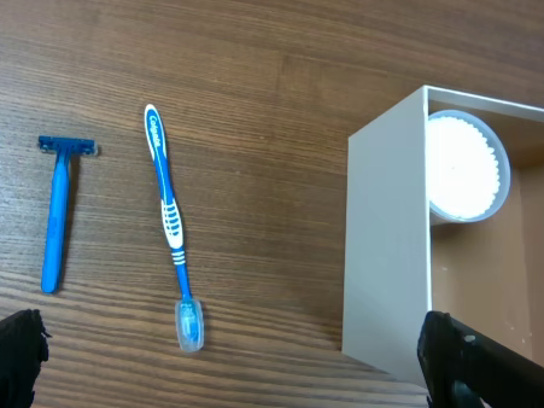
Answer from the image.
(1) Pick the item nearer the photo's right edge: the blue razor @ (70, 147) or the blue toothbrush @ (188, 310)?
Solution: the blue toothbrush
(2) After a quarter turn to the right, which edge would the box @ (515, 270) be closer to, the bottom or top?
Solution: bottom
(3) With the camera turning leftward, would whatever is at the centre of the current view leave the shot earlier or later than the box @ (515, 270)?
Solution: later
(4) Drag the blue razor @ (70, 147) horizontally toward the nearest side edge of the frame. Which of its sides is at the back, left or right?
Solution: right
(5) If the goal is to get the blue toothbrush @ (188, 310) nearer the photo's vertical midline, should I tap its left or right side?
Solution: left
